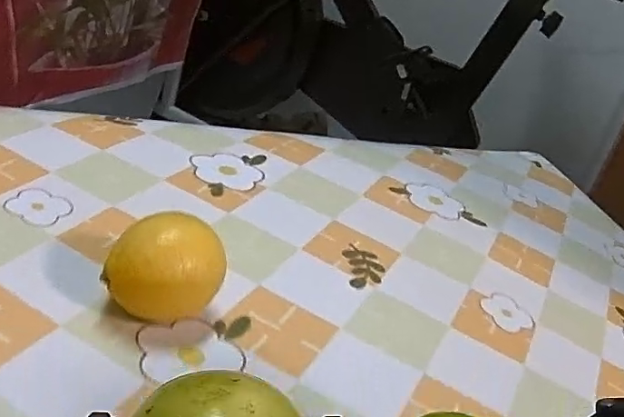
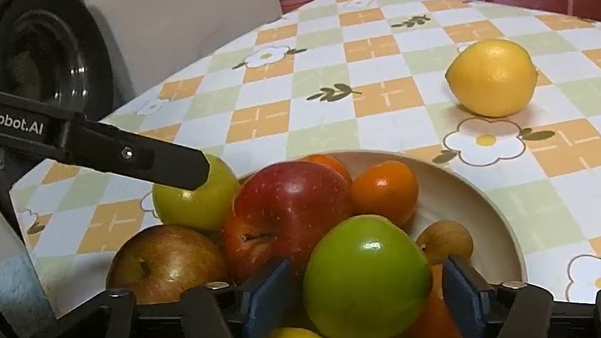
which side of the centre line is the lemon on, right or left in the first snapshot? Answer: left
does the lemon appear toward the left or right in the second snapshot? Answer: right
